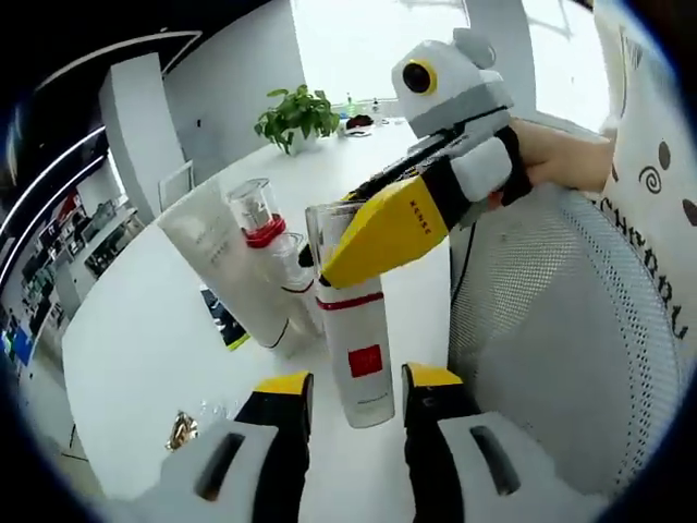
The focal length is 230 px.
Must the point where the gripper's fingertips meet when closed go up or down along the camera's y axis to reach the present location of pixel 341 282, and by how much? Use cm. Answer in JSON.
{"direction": "up", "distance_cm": 4.3}

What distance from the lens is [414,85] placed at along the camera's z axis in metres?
0.12

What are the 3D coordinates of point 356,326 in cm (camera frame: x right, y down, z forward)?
(0.1, 2.7, 9.2)

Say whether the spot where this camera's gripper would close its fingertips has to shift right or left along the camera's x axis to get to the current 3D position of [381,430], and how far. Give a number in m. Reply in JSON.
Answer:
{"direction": "right", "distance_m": 0.027}

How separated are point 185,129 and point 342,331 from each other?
12.603 ft

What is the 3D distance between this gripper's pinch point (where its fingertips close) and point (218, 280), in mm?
102

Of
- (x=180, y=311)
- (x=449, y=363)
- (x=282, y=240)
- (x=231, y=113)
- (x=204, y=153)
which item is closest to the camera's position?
(x=282, y=240)

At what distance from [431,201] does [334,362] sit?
7.8 centimetres

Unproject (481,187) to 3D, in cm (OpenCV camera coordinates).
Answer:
(5.4, -3.0, 8.2)

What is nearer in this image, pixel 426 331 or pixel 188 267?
pixel 426 331

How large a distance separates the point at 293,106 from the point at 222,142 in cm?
240.4

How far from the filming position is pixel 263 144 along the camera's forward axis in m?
2.42

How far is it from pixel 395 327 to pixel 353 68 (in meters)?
2.51

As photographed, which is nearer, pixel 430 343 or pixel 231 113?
pixel 430 343

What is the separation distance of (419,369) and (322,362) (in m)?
0.15

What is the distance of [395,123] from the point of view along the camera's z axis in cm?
128.4

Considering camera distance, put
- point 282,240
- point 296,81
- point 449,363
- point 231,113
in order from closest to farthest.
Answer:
point 282,240
point 449,363
point 296,81
point 231,113

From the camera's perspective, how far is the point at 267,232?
18.4 cm

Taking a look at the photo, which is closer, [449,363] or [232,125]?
[449,363]

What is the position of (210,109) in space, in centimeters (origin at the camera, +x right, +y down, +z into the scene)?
(-189.1, -199.7, 211.2)

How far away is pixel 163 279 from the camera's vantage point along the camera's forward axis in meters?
0.38

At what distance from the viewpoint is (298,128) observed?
83.8 cm

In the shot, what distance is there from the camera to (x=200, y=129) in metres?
2.30

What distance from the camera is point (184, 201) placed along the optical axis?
11.4 centimetres

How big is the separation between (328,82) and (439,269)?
2.50 metres

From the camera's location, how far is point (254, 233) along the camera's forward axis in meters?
0.18

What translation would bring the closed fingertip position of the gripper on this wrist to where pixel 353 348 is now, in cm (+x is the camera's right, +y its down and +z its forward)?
(0.2, -1.3, -3.1)
